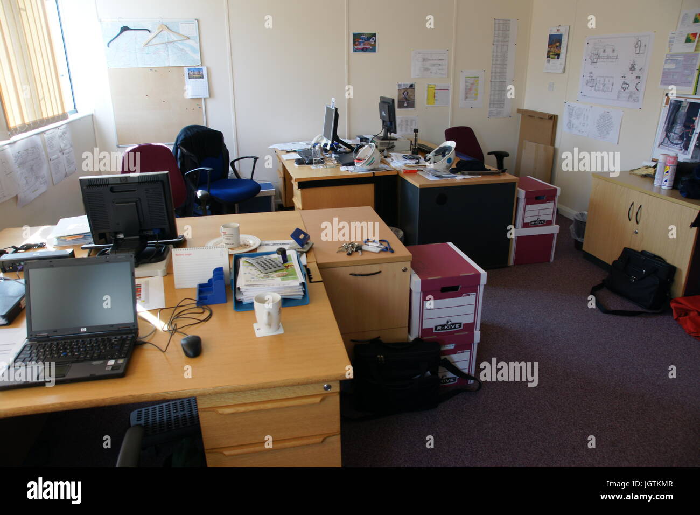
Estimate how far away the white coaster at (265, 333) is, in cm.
167.3
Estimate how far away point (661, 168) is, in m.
3.453
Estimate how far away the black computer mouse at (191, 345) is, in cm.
154.1
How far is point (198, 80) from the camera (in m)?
4.840
